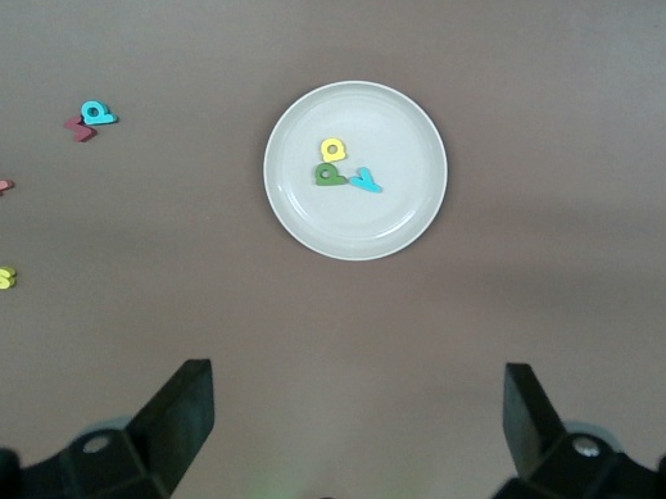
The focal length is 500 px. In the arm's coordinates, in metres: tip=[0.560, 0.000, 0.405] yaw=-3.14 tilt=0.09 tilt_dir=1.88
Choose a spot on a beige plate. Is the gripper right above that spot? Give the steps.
Beige plate: at (367, 227)
Going straight down, the gripper lands at: (373, 175)
Gap right in the picture ~ -0.008 m
Gap up in the picture ~ -0.061 m
Picture right, in the arm's axes = (cos(yaw), sin(yaw)) = (cos(-3.14), sin(-3.14)) = (-1.000, -0.002)
Picture up, in the arm's axes = (-sin(yaw), cos(yaw)) = (0.002, -1.000)
Move = gap right * picture right + gap up * picture up = -0.008 * (-1.000, -0.002) + (-0.061) * (0.002, -1.000) = (0.008, 0.061) m
New position = tip + move = (0.560, 0.000) + (0.008, 0.061) = (0.568, 0.061) m
Length of the move = sqrt(0.008**2 + 0.061**2) = 0.062 m
Lined up (within 0.02 m)? 0.062 >= 0.02, so no
